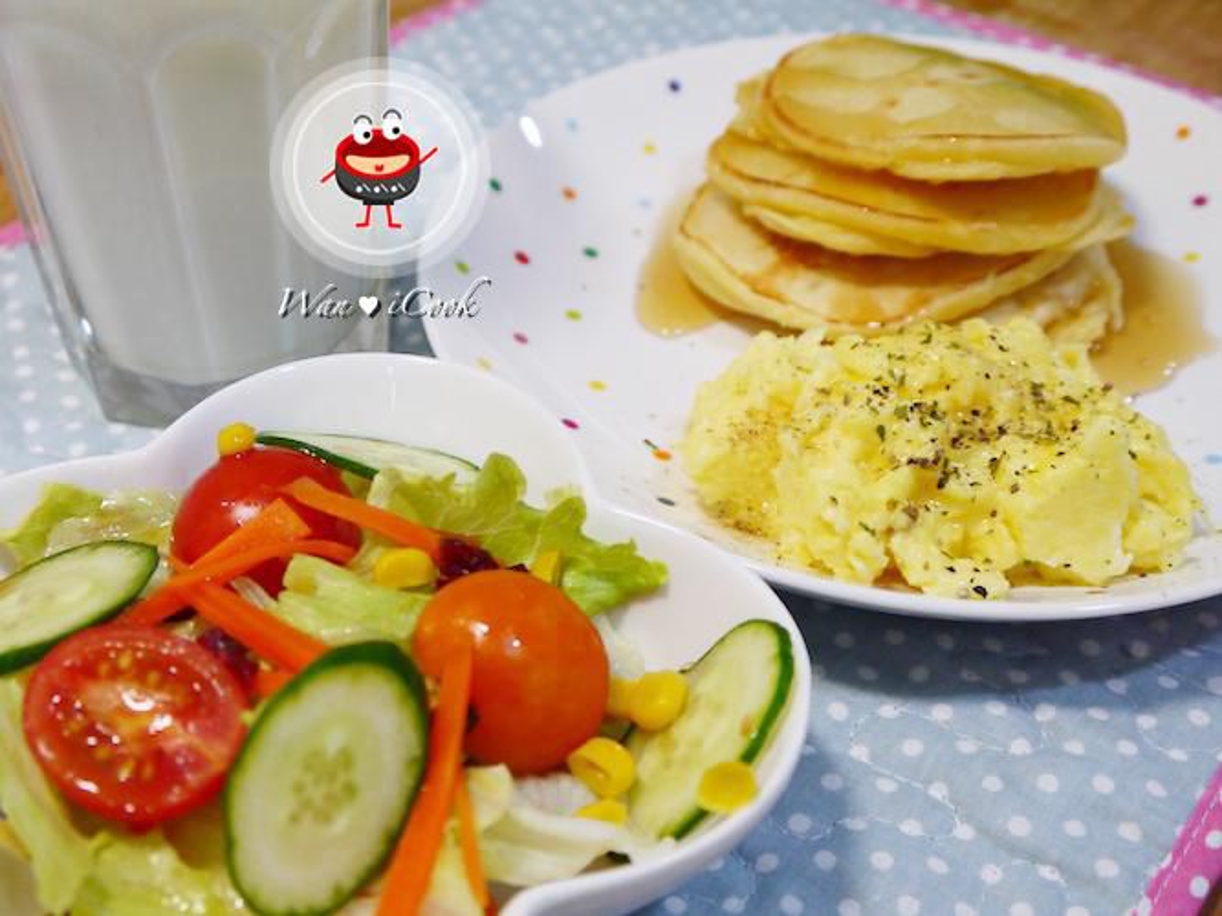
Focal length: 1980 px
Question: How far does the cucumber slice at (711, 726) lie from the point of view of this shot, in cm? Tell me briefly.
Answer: Looking through the camera, the cucumber slice at (711, 726) is about 31.4cm away.

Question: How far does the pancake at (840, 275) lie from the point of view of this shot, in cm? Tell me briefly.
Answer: Looking through the camera, the pancake at (840, 275) is about 47.4cm away.

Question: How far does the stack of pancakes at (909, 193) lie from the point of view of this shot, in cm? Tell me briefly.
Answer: Looking through the camera, the stack of pancakes at (909, 193) is about 46.1cm away.

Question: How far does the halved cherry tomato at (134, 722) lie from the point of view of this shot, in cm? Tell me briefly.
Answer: Looking through the camera, the halved cherry tomato at (134, 722) is about 29.3cm away.

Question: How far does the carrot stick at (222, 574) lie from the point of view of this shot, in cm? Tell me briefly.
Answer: Looking through the camera, the carrot stick at (222, 574) is about 31.9cm away.

